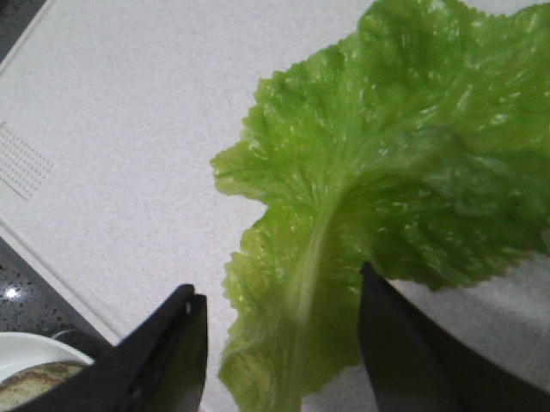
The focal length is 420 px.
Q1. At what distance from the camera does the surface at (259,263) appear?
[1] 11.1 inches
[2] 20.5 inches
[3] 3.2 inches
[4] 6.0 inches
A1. [4] 6.0 inches

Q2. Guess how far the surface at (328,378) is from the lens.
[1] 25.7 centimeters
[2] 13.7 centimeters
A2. [2] 13.7 centimeters

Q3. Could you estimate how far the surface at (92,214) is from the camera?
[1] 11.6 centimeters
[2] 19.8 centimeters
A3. [2] 19.8 centimeters

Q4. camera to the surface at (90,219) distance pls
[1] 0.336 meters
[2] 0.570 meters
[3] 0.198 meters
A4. [3] 0.198 meters

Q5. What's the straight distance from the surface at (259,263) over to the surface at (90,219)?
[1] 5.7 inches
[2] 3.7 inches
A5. [2] 3.7 inches

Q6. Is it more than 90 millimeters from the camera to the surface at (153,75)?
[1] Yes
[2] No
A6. [1] Yes

